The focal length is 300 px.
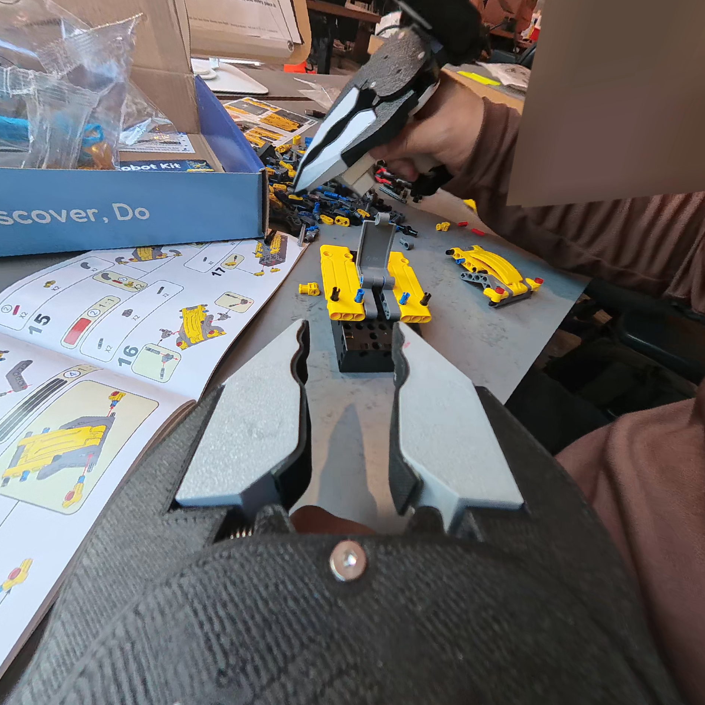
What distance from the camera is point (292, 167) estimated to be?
14.34 inches

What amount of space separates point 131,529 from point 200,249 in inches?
9.17

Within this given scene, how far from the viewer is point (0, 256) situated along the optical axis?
0.625 ft

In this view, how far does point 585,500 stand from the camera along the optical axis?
0.206 ft

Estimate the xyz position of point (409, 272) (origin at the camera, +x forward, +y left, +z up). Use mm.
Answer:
(231, -45, 62)

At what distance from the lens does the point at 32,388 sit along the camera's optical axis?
0.135 meters

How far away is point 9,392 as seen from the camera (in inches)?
5.19

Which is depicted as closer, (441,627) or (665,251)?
(441,627)

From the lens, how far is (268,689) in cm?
3.8

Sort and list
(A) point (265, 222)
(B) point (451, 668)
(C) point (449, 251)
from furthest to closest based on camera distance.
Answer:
(C) point (449, 251)
(A) point (265, 222)
(B) point (451, 668)

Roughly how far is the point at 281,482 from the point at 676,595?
0.196 m

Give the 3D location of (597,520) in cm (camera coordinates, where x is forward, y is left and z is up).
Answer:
(5.9, -4.9, -3.3)

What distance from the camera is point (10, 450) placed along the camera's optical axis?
0.120 meters

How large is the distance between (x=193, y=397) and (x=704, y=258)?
0.421m

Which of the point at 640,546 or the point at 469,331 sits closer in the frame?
the point at 640,546

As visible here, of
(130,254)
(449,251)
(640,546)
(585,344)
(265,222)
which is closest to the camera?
(640,546)

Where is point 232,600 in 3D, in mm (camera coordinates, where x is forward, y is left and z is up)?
(45, 18, -38)

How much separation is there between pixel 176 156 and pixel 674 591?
1.653ft

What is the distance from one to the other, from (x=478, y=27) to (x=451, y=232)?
172 millimetres

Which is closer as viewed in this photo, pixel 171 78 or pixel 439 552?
pixel 439 552

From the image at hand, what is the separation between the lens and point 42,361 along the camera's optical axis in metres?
0.148

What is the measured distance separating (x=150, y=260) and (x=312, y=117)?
45.6cm

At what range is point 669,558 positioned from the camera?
0.145m
